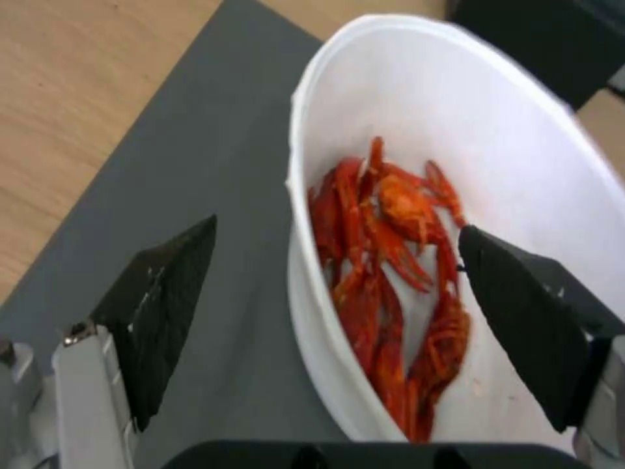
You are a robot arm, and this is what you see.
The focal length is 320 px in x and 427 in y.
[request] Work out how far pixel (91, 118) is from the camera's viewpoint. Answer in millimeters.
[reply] I'd say 222 mm.
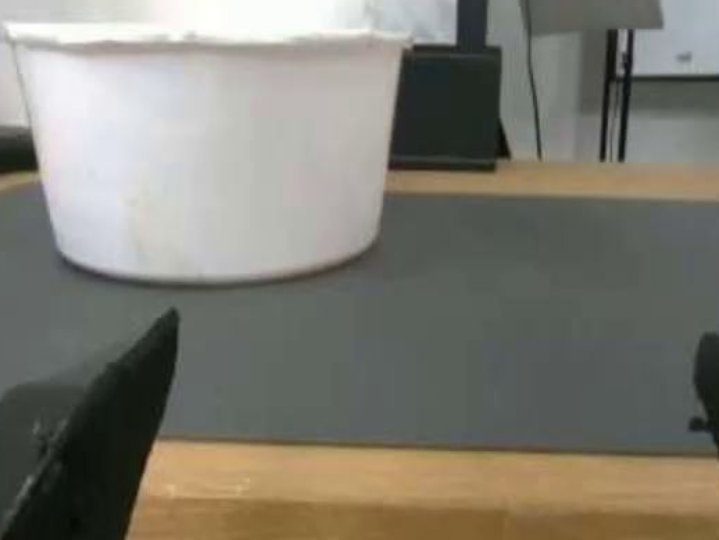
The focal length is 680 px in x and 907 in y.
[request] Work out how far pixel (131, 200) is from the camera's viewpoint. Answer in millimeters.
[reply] I'd say 327 mm.
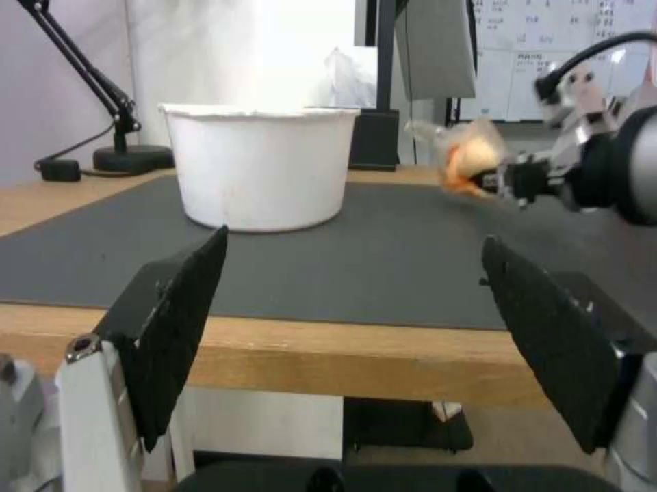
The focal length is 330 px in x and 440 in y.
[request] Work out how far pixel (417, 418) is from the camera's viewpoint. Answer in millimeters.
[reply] I'd say 1229 mm.
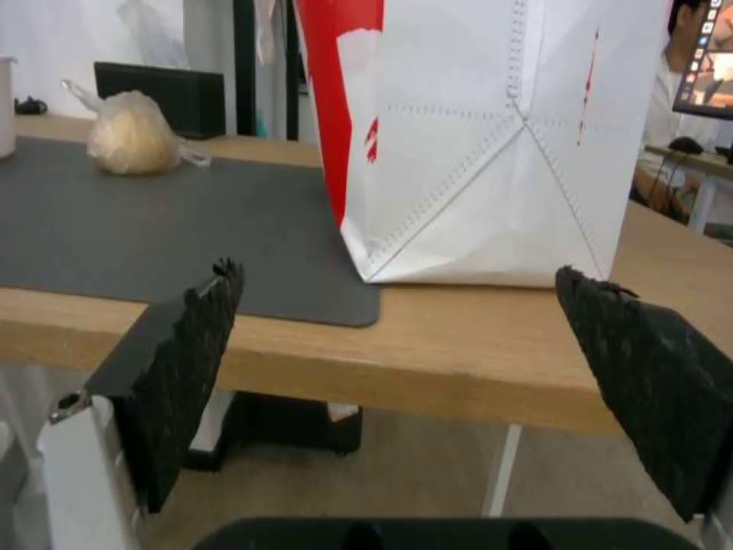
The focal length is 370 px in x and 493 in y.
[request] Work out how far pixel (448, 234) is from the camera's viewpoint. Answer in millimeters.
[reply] I'd say 250 mm.
